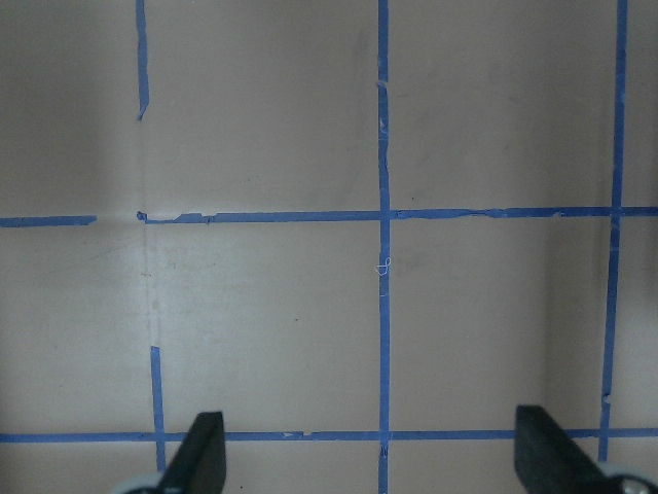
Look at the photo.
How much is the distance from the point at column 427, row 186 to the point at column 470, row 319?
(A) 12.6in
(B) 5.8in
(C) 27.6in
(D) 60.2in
B
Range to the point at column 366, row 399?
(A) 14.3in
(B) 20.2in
B
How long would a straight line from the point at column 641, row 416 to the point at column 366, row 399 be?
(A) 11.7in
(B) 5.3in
A
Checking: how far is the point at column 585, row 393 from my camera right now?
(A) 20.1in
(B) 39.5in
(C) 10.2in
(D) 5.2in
A
